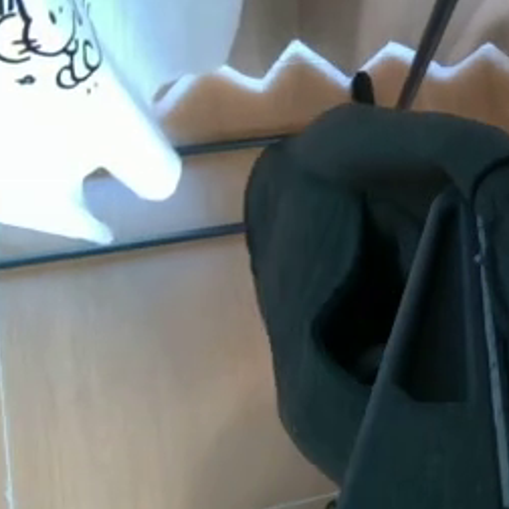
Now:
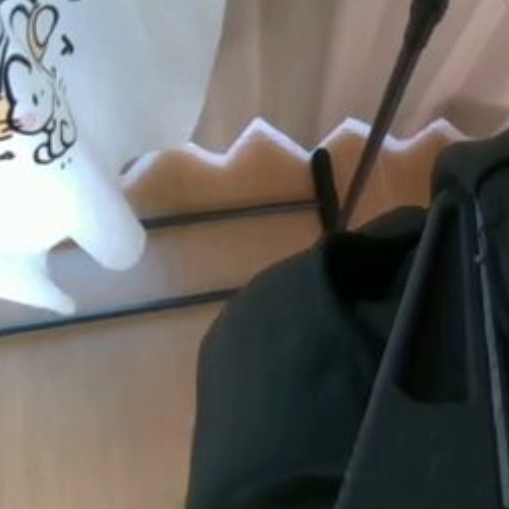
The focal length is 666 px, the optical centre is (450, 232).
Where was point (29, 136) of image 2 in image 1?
[49, 58]
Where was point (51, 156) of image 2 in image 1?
[75, 80]
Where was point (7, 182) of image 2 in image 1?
[28, 109]
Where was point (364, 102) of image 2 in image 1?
[407, 24]
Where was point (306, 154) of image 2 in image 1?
[346, 79]
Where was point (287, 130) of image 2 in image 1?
[327, 53]
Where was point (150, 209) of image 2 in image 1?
[187, 135]
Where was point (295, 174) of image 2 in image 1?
[336, 100]
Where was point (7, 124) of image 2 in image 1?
[23, 44]
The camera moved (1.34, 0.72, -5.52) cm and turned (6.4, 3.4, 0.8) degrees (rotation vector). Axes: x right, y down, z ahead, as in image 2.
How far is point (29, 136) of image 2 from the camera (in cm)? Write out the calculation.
Same point in image 1: (49, 58)
Lens distortion: too large to triangulate
Estimated depth ≈ 59.3 cm
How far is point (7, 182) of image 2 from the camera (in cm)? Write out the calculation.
Same point in image 1: (28, 109)
Lens distortion: too large to triangulate
Estimated depth ≈ 62.8 cm
